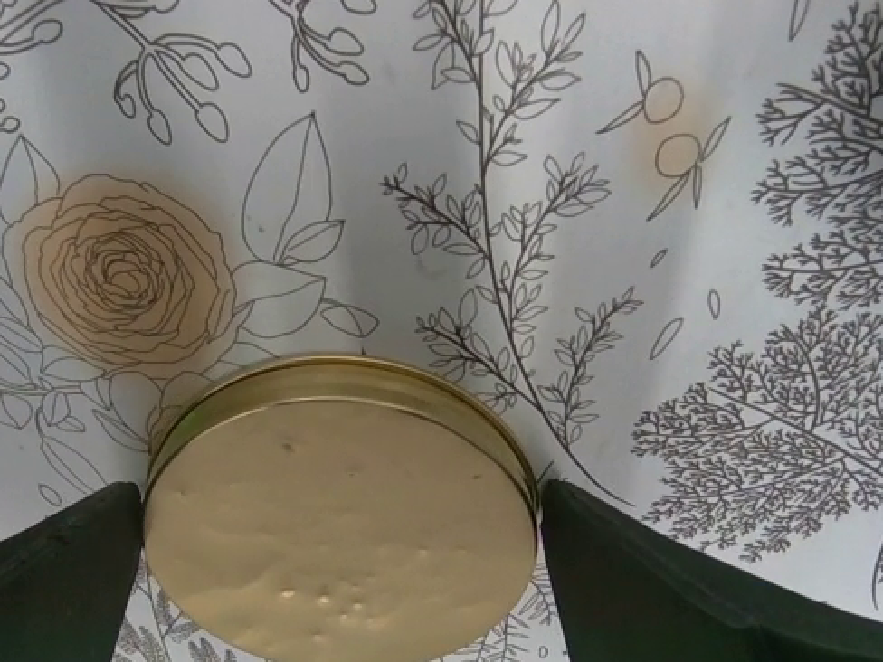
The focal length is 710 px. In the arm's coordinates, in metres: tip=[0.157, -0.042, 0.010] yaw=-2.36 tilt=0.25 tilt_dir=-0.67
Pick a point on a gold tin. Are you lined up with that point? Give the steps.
Gold tin: pixel (341, 505)
Where the gripper would land: (341, 497)
Offset right in the picture ≈ 0.000 m
Offset up in the picture ≈ 0.006 m
Picture right, in the arm's axes = (cos(yaw), sin(yaw)) = (cos(-2.36), sin(-2.36)) = (-0.710, -0.704)
Picture up, in the arm's axes = (-sin(yaw), cos(yaw)) = (0.704, -0.710)
Move = offset right × picture right + offset up × picture up = 0.000 × (-0.710, -0.704) + 0.006 × (0.704, -0.710) = (0.004, -0.004) m
Goal = tip + move = (0.157, -0.042) + (0.004, -0.004) = (0.161, -0.046) m
Length of the move = √(0.004² + (-0.004)²) = 0.006 m
Lined up (within 0.02 m)? 0.006 < 0.02, so yes
